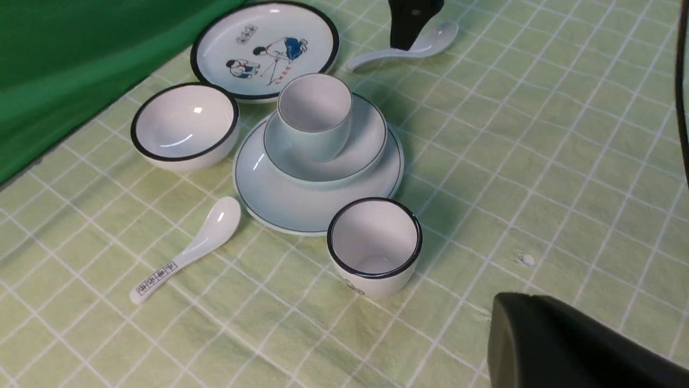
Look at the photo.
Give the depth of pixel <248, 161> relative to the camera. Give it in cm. Approximately 52.6 cm.
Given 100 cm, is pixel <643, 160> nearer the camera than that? Yes.
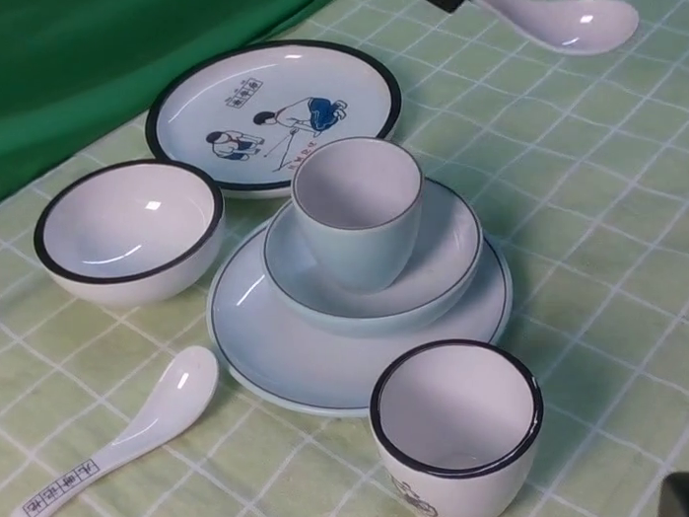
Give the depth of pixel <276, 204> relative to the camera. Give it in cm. Approximately 62.1 cm.
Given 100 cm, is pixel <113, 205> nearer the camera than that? Yes.
